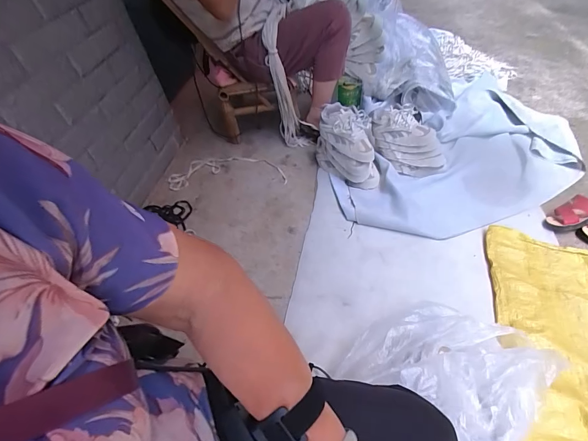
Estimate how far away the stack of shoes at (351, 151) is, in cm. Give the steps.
Edge pixels: (337, 102), (351, 186)
Real span: about 29.6 cm
Span in pixels = sqrt((351 - 337)^2 + (186 - 102)^2) = 85 px
Focal length: about 340 px
Distance = focal length * real span / span in pixels = 340 * 29.6 / 85 = 118.4 cm
